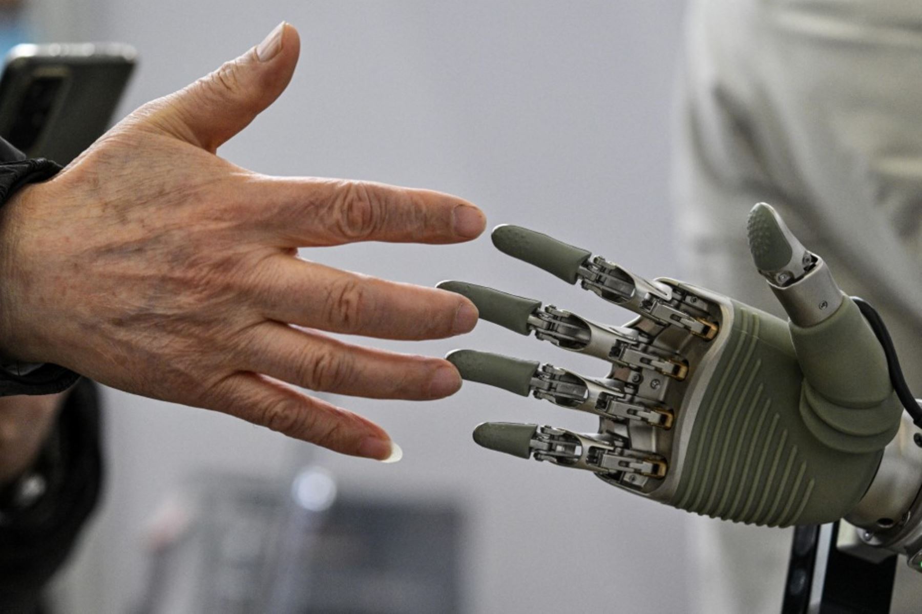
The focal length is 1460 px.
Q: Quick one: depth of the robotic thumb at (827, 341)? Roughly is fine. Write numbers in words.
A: Forty-nine centimetres
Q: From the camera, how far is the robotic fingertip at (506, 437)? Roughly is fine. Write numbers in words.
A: Fifty-one centimetres
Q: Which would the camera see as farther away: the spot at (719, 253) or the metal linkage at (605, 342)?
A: The spot at (719, 253)
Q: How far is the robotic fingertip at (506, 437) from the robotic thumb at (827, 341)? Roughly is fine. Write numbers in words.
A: Eleven centimetres
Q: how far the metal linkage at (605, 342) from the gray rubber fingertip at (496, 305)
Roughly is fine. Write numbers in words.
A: Four centimetres
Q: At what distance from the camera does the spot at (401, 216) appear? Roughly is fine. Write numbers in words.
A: Fifty-one centimetres
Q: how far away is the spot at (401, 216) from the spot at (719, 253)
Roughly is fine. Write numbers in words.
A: Twenty-five centimetres
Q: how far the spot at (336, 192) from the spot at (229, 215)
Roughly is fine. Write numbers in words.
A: Four centimetres
